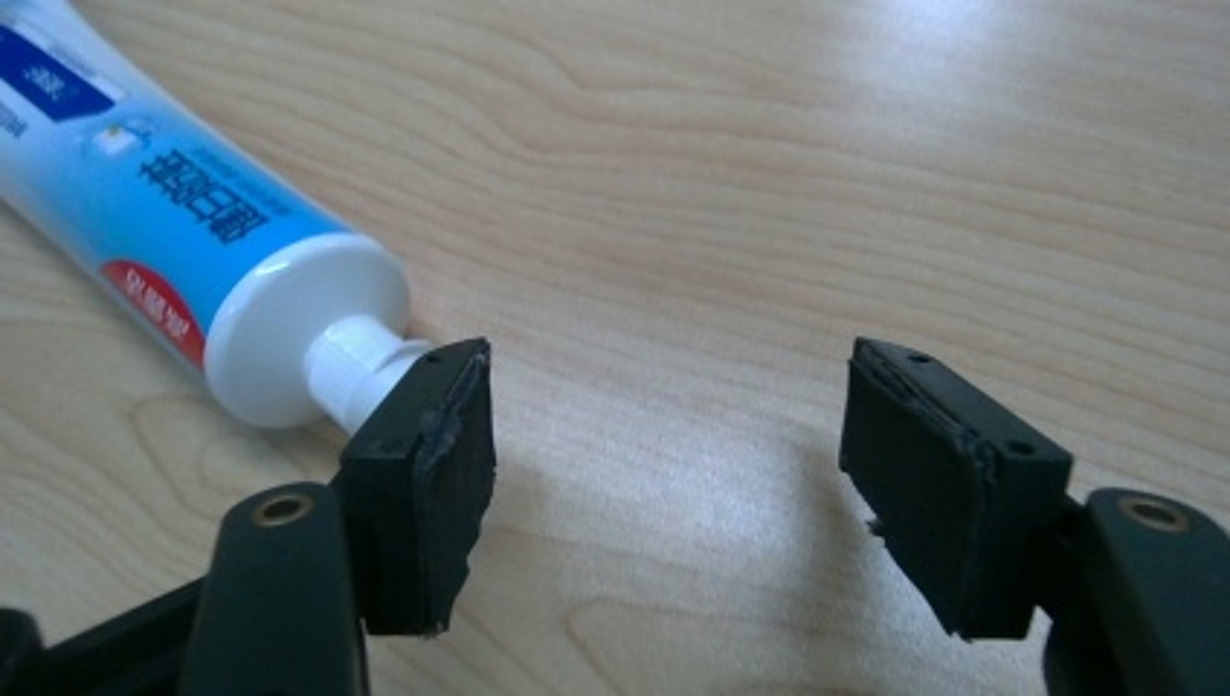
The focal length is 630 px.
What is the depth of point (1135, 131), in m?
0.15
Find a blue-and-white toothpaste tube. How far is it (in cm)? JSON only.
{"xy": [271, 297], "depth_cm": 9.8}
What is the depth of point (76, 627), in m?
0.11
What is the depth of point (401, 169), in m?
0.16
